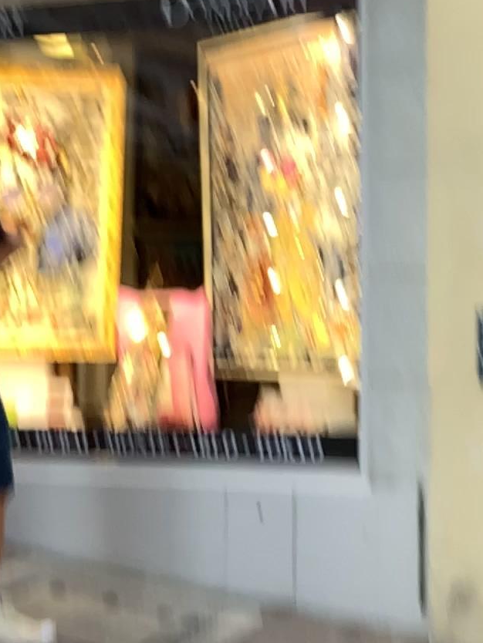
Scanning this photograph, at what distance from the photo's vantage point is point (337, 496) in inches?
184

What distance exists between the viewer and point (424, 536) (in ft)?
14.4

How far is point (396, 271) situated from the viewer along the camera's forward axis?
4.61 m

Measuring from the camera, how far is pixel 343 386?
4.82m

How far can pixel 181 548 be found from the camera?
5.00 metres

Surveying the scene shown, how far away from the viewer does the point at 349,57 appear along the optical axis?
185 inches

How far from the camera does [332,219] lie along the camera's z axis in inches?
190

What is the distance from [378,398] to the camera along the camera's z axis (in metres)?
4.67

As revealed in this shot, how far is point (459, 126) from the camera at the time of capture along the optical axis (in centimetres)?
427
